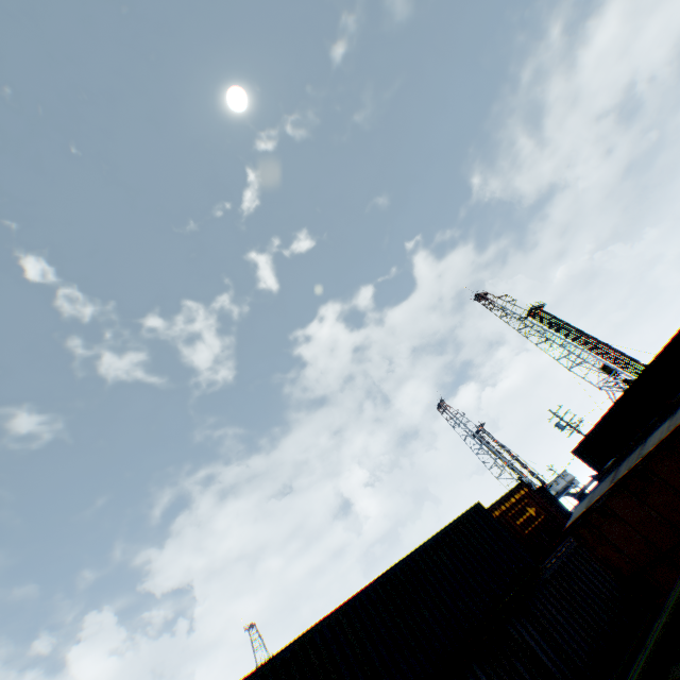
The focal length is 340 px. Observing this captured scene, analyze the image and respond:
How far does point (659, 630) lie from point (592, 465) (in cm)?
2826

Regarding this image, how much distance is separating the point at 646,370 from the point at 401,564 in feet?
65.6

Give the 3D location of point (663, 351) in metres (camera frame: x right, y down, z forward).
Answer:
(19.14, 0.66, 20.11)

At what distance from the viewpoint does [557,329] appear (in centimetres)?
5406

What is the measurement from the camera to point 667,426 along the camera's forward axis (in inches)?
334

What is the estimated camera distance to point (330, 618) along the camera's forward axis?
33.7ft

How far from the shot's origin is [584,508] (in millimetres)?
10164

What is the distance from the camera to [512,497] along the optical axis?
1783cm

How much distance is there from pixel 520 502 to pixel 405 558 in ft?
29.7

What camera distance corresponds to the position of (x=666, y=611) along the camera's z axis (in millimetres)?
2559

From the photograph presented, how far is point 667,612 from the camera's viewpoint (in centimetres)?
255

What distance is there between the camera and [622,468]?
9.61 m

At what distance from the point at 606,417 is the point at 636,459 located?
18.0m

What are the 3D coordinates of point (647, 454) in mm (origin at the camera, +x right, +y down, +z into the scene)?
(7746, 2876, 8562)

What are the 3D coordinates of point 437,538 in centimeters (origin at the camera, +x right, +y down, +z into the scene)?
(365, 745, 1278)

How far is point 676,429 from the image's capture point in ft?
26.2
